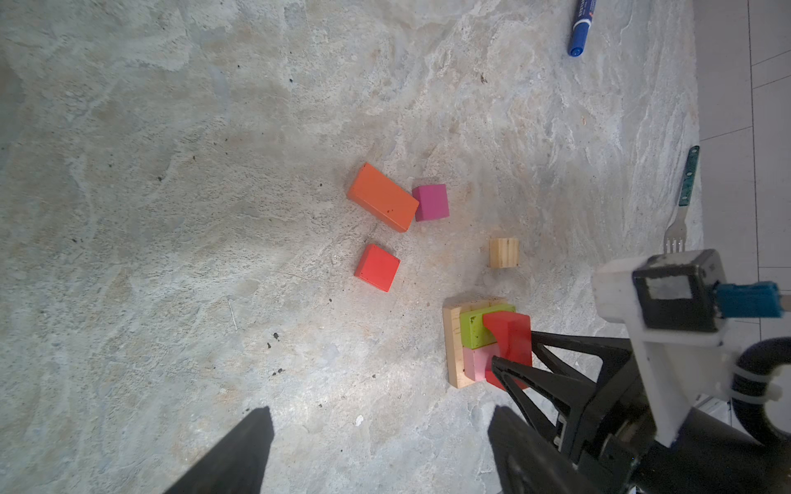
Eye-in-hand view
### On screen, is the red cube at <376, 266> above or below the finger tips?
Above.

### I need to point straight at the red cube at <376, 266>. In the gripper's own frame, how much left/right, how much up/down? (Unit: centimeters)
Left by 0.2 centimeters and down by 2.2 centimeters.

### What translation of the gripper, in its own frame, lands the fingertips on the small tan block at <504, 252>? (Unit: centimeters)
Right by 13.6 centimeters, down by 3.6 centimeters and forward by 20.8 centimeters.

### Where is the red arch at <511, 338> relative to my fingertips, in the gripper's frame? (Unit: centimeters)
Right by 11.5 centimeters, down by 7.4 centimeters and forward by 12.4 centimeters.

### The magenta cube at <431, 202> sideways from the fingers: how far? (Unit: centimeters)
Right by 5.1 centimeters.

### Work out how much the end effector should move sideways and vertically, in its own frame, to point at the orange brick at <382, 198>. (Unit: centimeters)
Right by 0.4 centimeters and up by 2.7 centimeters.

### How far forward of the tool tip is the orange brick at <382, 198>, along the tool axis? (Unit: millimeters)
About 177 millimeters.

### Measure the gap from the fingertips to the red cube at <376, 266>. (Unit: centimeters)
About 15.1 centimeters.

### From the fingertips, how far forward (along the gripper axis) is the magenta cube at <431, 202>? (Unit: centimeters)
About 19.5 centimeters.

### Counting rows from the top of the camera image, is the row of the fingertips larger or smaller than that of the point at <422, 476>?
Smaller.

